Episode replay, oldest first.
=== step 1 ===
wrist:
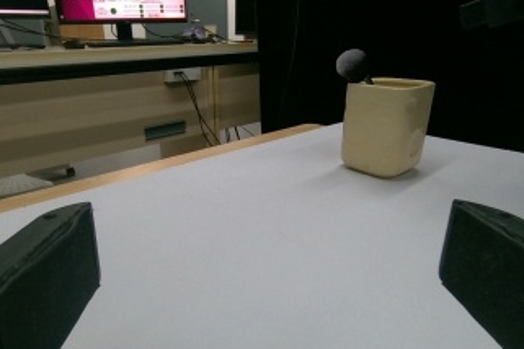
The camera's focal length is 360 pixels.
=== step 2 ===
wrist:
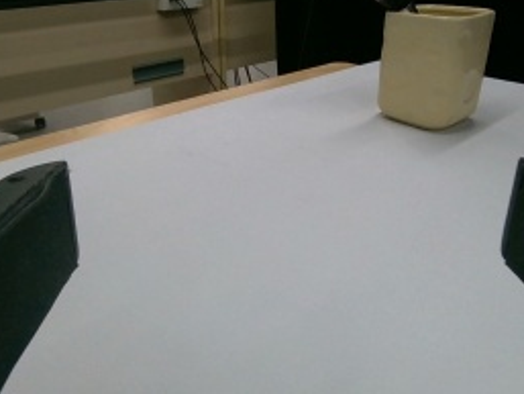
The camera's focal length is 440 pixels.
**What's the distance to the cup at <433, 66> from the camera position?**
404 mm

